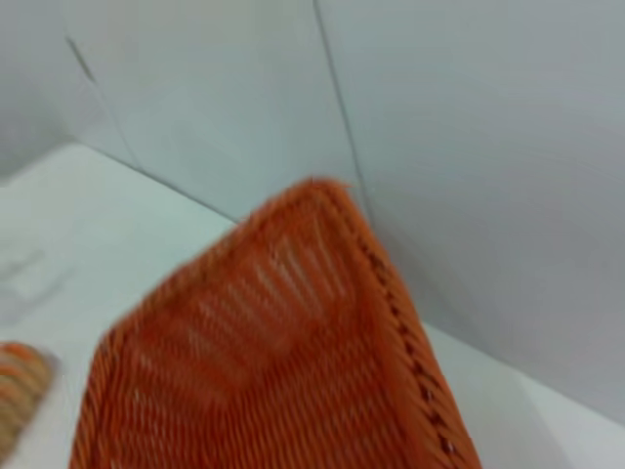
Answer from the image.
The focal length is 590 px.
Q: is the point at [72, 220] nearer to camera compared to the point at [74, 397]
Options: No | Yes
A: No
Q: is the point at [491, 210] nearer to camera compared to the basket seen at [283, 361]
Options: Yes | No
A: Yes
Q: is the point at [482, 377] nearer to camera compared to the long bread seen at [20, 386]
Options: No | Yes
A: Yes
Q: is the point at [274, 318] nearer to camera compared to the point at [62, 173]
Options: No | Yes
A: Yes
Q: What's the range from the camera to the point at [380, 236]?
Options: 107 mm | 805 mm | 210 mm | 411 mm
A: 411 mm
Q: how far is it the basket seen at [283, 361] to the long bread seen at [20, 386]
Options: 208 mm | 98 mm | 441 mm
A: 208 mm
